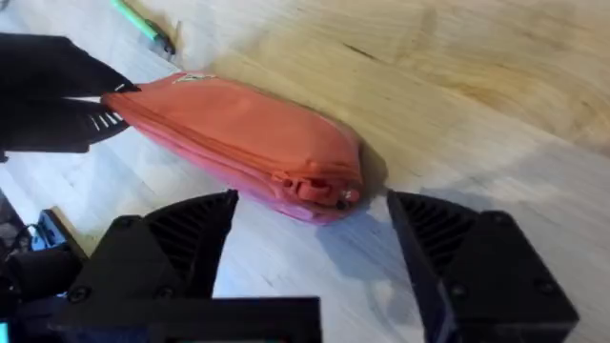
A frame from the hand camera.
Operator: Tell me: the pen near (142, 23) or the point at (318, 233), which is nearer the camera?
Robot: the point at (318, 233)
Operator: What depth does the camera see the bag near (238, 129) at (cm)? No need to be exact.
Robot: approximately 23 centimetres
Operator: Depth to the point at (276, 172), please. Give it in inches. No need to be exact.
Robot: approximately 8 inches
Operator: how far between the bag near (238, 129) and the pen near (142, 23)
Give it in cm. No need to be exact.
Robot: approximately 26 centimetres
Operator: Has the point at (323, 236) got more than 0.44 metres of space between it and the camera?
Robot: no
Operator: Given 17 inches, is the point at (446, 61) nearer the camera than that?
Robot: yes
